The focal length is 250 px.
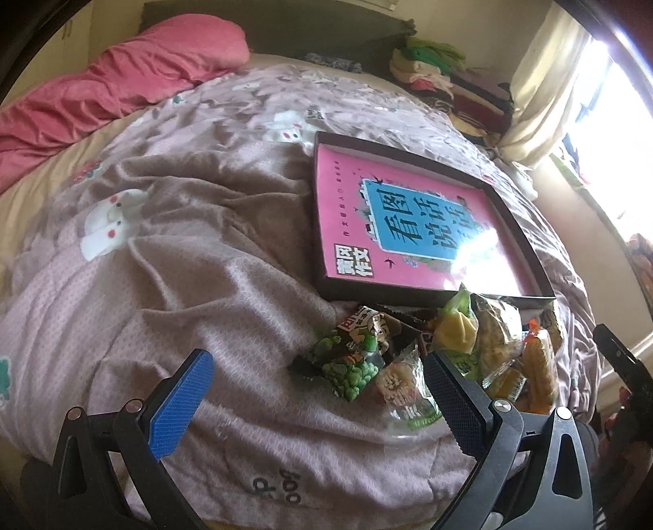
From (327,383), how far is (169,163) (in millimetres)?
233

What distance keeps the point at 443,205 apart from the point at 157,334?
337 millimetres

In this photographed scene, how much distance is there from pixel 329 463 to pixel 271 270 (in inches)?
4.70

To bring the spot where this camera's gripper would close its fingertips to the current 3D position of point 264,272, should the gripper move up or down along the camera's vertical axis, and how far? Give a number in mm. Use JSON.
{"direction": "up", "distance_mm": 39}

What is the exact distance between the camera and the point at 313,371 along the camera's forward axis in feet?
0.435

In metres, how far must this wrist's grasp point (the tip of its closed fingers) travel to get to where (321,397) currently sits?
0.032

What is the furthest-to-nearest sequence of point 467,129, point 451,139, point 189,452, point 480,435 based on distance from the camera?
point 467,129, point 451,139, point 189,452, point 480,435

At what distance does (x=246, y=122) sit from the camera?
0.297 meters

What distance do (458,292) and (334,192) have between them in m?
0.159

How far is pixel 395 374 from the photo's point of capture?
0.131 meters

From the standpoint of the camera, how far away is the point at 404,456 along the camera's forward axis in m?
0.122

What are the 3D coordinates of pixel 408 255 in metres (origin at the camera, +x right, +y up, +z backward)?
(0.081, 0.023, -0.226)

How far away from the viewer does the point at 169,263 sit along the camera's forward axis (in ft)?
0.498

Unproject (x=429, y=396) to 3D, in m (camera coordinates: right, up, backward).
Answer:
(0.061, -0.067, -0.123)

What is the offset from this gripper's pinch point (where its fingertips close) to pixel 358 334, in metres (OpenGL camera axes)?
(0.020, 0.005, -0.001)

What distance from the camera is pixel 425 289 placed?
6.54 inches

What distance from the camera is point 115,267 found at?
15.1 centimetres

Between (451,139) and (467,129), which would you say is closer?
(451,139)

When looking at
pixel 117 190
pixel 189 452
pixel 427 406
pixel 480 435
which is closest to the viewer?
pixel 480 435

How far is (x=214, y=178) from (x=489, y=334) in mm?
268

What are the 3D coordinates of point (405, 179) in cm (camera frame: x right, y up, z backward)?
(11.3, 13.4, -30.9)

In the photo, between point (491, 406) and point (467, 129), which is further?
point (467, 129)

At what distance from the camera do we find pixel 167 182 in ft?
0.615

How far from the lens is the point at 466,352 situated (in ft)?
0.492

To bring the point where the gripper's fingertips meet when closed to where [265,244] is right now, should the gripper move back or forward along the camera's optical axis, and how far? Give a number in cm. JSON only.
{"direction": "forward", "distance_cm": 6.9}

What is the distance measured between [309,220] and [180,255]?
10.8 centimetres

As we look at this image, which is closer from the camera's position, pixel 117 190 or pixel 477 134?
pixel 117 190
